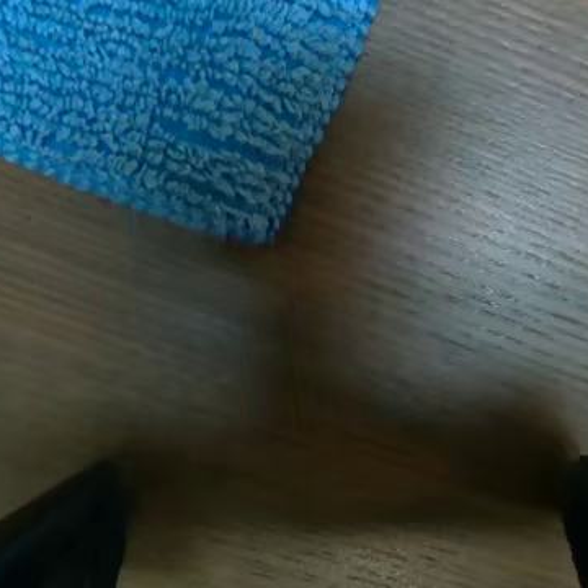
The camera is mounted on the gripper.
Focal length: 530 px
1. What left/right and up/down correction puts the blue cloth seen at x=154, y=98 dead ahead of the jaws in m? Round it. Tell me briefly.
0.03 metres to the left and 0.07 metres up, roughly.
